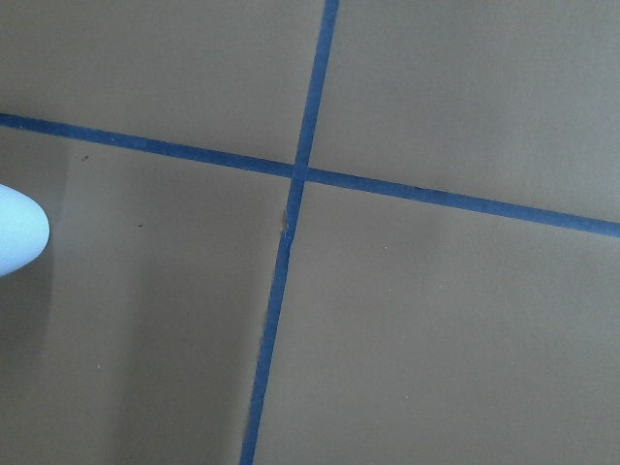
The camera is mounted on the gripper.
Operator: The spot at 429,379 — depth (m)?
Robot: 0.335 m.
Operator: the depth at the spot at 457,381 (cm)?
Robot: 33.5 cm.
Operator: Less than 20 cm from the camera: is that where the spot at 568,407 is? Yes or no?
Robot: No.
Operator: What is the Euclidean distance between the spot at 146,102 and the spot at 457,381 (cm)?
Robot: 31.1 cm.
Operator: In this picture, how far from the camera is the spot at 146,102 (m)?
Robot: 0.332 m.
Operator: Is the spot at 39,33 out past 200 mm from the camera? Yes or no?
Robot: Yes.
